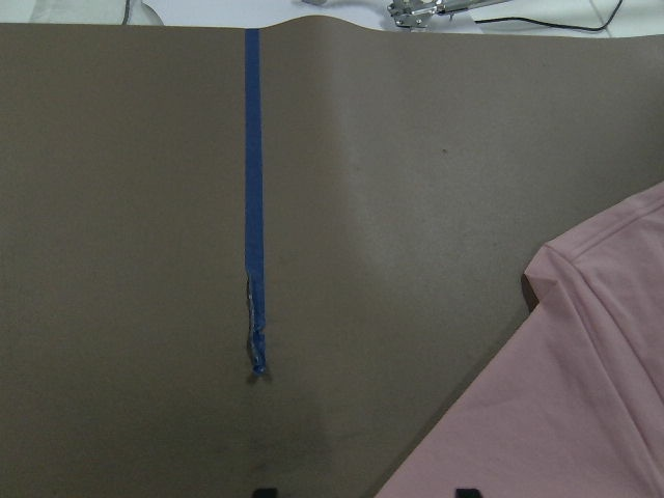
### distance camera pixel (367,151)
Looks like 30.1 centimetres.

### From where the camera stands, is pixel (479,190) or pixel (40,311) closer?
pixel (40,311)

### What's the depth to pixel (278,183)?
Around 28.3 centimetres.

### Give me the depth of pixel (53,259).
Estimated at 24.7 centimetres.

